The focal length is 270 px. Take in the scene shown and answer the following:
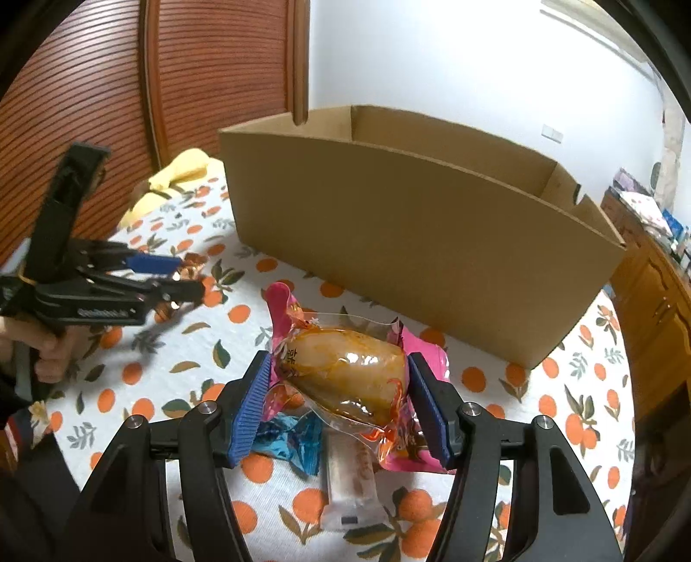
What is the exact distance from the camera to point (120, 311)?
11.9 centimetres

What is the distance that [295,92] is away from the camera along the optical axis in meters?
0.997

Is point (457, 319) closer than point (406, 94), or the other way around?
point (457, 319)

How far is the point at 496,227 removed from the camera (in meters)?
0.117

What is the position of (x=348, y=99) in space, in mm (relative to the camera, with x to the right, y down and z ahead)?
(81, -1478, 1729)

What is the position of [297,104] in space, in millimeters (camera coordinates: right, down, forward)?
(-194, -867, 1049)

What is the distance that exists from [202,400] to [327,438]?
8.4 centimetres

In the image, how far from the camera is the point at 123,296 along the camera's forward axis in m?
0.123

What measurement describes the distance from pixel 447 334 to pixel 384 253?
79 millimetres

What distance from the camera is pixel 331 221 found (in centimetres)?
18.0

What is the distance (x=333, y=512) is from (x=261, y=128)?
30.1cm

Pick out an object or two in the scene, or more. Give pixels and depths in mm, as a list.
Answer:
- cardboard box (415,242): 153 mm
- pale wrapped bar (352,480): 107 mm

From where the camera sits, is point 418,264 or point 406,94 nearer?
point 418,264

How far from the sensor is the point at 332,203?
0.551 ft

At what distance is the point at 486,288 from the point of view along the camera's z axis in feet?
0.469

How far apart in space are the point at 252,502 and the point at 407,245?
17.5 cm

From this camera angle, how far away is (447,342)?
7.21 inches

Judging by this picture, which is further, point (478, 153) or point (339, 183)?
point (478, 153)
